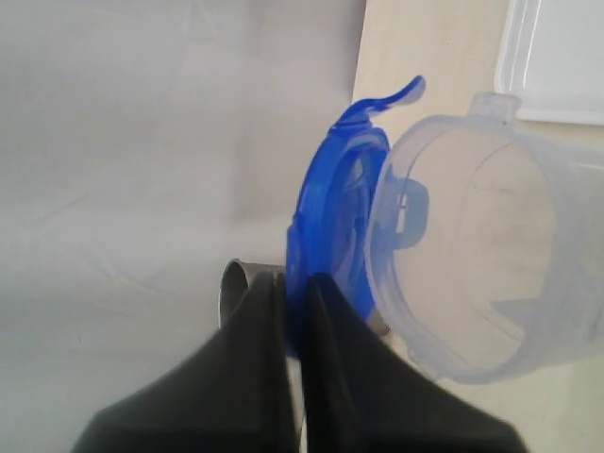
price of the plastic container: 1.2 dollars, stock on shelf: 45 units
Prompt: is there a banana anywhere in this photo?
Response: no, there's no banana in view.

Prompt: Which has the larger depth value, the tray near <557, 57> or the steel cup near <237, 288>? Answer in a sentence.
Response: The steel cup sits farther back.

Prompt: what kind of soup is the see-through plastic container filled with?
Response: it isn't filled with soup, the container looks empty.

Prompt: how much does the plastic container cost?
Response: 1.2 dollars

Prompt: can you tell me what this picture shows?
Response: a dark gripper is by a translucent blue lid-like piece, with a clear plastic container, a metal cylinder and part of a white tray-like item nearby.

